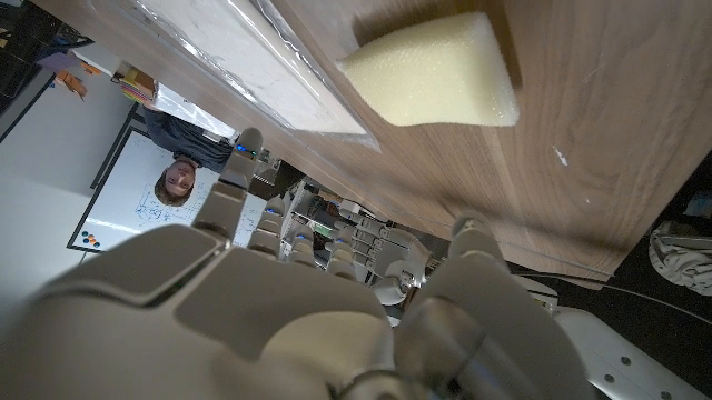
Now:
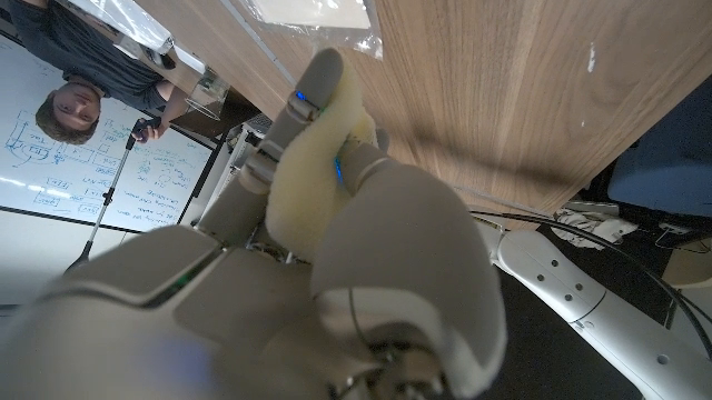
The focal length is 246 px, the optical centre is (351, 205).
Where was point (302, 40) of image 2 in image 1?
[323, 138]
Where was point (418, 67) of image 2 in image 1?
[415, 155]
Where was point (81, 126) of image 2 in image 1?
[181, 192]
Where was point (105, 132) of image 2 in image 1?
[198, 193]
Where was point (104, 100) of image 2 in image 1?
[198, 170]
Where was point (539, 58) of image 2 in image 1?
[512, 154]
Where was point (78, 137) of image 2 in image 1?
[178, 201]
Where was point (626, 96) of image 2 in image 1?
[616, 183]
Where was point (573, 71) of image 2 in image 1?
[550, 164]
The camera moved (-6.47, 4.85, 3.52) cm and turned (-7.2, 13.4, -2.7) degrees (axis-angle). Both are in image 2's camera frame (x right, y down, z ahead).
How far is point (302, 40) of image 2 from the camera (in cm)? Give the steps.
In image 1: (323, 138)
Lens distortion: small, but non-square pixels can throw off triangulation
Estimated depth ≈ 32.8 cm
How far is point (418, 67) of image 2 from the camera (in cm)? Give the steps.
In image 1: (415, 155)
Lens distortion: small, but non-square pixels can throw off triangulation
Estimated depth ≈ 27.7 cm
